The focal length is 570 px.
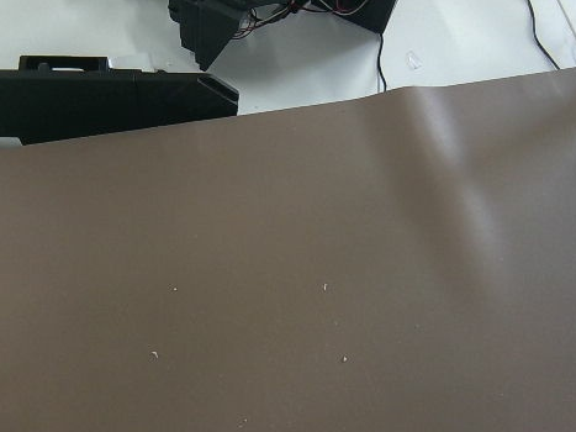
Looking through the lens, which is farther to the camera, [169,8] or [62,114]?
[169,8]

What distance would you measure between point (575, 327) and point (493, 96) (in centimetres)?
27.2

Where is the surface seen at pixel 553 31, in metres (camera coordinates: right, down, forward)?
(0.395, -0.275, 0.891)

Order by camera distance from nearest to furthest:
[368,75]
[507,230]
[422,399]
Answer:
[422,399], [507,230], [368,75]

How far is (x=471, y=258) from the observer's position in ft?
1.997

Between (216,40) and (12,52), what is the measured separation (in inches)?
10.62

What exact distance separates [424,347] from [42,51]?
23.12 inches

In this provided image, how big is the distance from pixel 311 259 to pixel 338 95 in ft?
0.962

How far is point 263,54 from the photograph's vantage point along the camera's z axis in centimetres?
78.5

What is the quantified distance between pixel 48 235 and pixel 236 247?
182 mm

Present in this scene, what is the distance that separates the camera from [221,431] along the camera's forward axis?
0.504m

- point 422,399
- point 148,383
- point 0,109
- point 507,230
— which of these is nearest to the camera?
point 148,383

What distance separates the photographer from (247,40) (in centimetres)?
78.8

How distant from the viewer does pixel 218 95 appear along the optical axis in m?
0.599

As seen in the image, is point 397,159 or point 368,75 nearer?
point 397,159

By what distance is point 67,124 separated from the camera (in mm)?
619

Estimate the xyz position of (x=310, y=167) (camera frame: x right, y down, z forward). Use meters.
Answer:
(0.023, -0.052, 0.614)

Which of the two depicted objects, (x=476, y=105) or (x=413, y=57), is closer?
(x=476, y=105)

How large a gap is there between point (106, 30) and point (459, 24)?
0.504 meters

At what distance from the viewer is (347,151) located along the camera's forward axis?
2.065ft

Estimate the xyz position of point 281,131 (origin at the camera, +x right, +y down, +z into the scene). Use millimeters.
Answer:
(-7, -91, 624)

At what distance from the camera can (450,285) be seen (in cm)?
59.4

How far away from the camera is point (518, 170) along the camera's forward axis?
2.156ft
